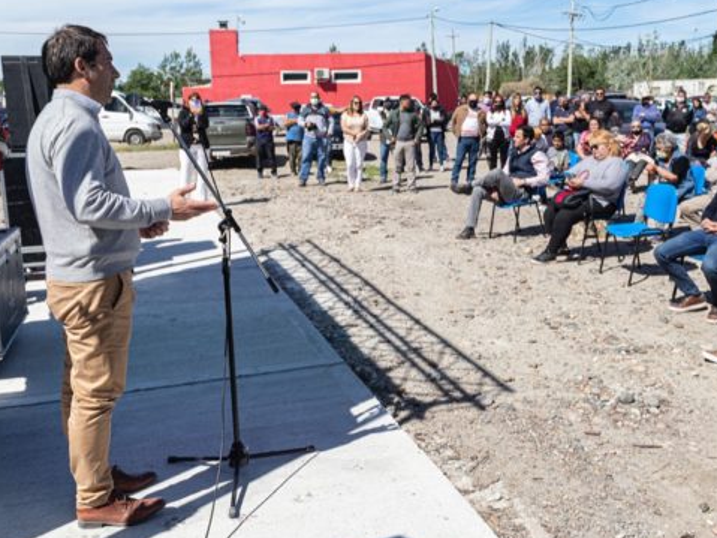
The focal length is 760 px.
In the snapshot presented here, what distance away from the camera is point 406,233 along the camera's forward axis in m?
10.4

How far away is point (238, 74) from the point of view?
40.4m

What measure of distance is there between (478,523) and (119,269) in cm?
189

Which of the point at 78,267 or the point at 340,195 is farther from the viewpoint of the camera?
the point at 340,195

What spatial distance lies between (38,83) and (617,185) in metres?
6.27

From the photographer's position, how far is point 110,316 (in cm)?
315

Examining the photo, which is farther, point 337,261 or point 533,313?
point 337,261

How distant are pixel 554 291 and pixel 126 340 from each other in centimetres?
512

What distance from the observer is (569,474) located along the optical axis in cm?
389

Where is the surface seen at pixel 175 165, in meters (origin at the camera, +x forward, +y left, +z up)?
(20.15, 4.79, 2.73)

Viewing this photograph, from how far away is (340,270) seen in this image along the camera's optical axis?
8444 mm

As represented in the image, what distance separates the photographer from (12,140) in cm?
789

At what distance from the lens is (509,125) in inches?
595

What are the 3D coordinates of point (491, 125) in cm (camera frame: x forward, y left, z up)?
(1499, -268, 289)

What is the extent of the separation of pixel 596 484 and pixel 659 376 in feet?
5.54

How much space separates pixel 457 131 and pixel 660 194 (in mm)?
7208

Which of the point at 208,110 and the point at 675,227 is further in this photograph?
the point at 208,110

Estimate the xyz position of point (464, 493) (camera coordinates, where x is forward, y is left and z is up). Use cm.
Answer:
(374, -53, -110)

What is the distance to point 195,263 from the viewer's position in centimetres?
850

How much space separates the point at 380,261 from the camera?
346 inches

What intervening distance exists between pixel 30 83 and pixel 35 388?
4.01 m

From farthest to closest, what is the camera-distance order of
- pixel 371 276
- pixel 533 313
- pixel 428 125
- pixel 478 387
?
pixel 428 125
pixel 371 276
pixel 533 313
pixel 478 387

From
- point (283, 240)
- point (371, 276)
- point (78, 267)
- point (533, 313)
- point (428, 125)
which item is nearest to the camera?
point (78, 267)
